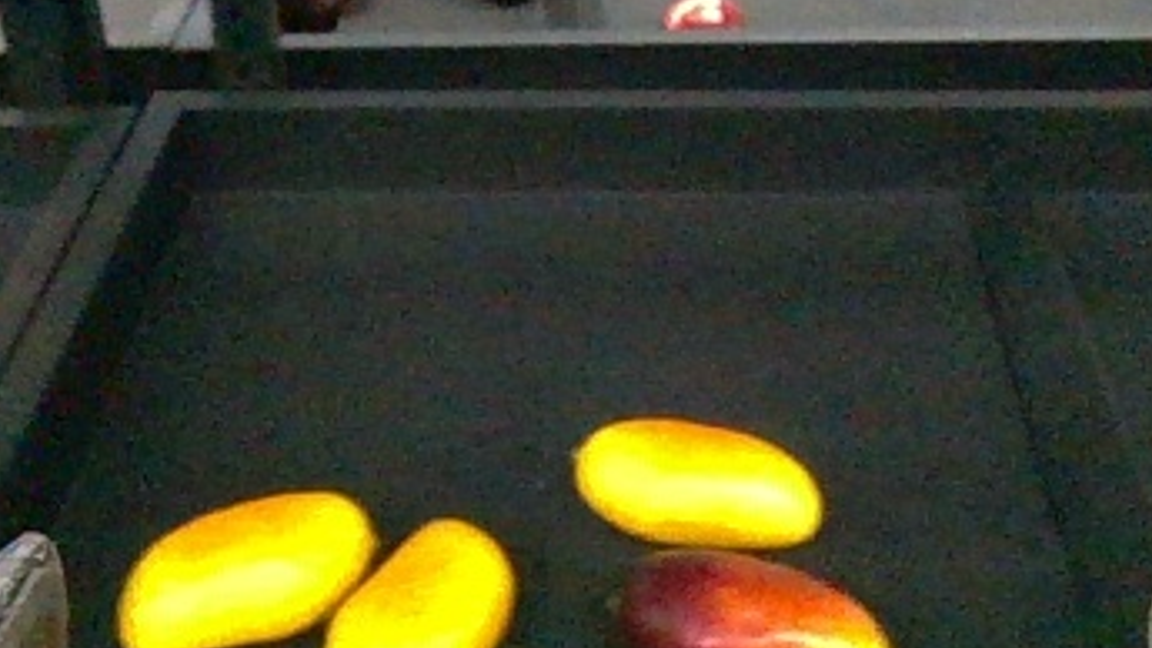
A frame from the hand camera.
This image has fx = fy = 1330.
**Question:** To shift the view from the yellow mango at (248, 572) toward the smooth oblong yellow-orange mango at (679, 482), should the camera pan left or right?
**Answer:** right

**Question:** Suppose the frame gets spun around a half turn. Would the smooth oblong yellow-orange mango at (679, 482) then be to the left or right of the yellow mango at (248, 572)?
**Answer:** left

